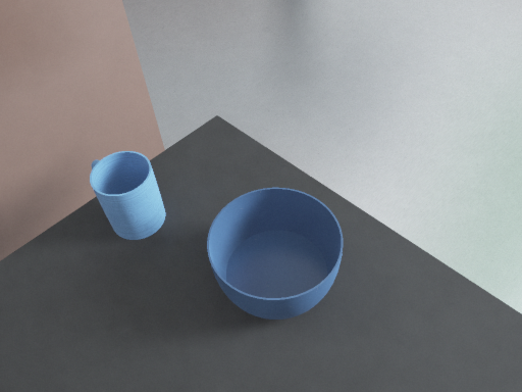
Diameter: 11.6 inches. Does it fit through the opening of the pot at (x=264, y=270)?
no
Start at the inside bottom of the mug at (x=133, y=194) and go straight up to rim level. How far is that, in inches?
3.5 inches
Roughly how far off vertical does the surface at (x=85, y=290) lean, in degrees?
90°
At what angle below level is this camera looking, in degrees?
50°
